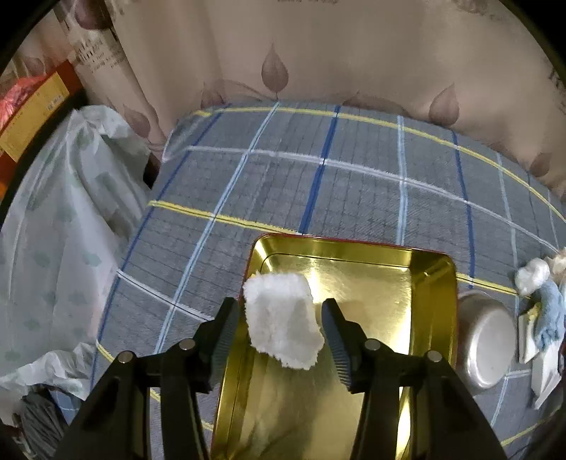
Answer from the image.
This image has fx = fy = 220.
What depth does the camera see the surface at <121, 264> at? 23.3 centimeters
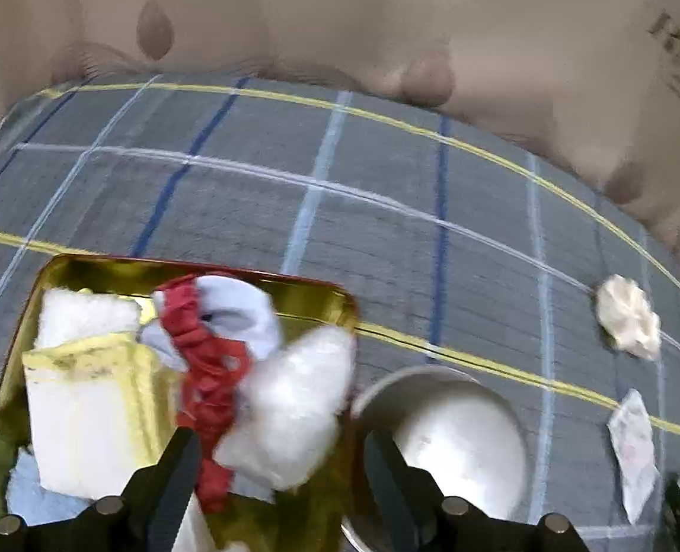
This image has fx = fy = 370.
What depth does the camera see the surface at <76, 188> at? 23.5 centimeters
